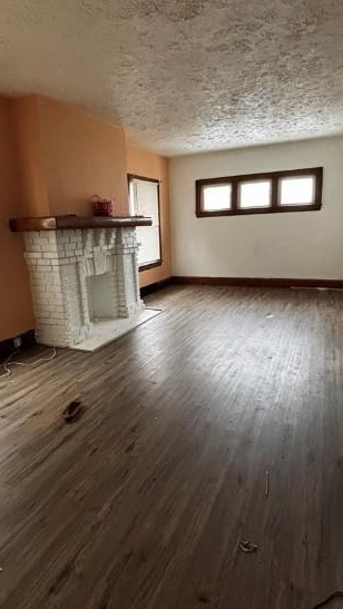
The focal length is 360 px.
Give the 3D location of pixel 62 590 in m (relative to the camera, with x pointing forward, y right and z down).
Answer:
(1.30, -0.40, 1.05)

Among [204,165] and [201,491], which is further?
[204,165]

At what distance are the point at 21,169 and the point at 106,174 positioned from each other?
3.72 ft

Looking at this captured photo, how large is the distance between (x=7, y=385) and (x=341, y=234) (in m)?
5.65

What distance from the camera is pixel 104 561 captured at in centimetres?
141

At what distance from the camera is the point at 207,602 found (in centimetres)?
126

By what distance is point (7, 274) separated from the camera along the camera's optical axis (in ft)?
11.9

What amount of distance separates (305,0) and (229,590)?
3.00m

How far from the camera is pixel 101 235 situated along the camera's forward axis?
4.33 metres

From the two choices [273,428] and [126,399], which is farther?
[126,399]

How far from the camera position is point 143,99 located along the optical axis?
145 inches

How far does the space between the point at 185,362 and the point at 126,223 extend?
2.06 m

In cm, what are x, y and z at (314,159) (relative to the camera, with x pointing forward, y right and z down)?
(609, 239, -243)

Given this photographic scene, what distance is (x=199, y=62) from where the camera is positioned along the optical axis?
289 centimetres

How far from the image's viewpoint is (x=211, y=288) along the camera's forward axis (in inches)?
271

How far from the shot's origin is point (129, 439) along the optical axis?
2.22 metres

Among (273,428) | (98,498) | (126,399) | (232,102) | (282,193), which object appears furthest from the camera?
(282,193)

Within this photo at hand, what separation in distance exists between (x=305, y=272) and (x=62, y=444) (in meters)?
5.53

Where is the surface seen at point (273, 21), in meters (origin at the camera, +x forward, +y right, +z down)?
(2.34, 0.66, -1.84)

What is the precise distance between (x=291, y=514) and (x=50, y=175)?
11.5ft

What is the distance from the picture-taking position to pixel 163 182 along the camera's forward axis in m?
6.90

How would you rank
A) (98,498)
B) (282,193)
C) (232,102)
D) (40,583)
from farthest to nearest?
1. (282,193)
2. (232,102)
3. (98,498)
4. (40,583)

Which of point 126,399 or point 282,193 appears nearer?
point 126,399
